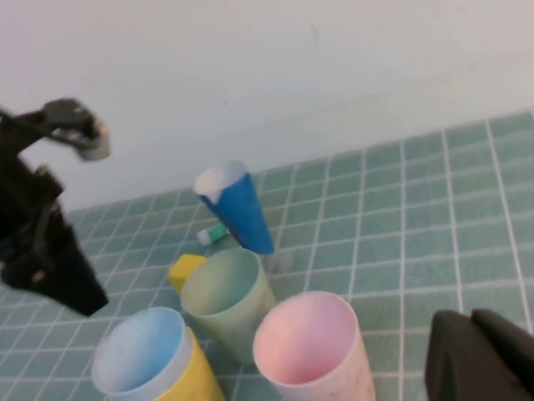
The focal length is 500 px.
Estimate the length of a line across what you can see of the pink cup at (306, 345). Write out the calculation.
Physical span ≈ 7.9 cm
Endpoints: (253, 345), (364, 345)
Span in the image = 364 − 253 = 111 px
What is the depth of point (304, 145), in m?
0.702
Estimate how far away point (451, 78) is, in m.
0.598
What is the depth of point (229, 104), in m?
0.685
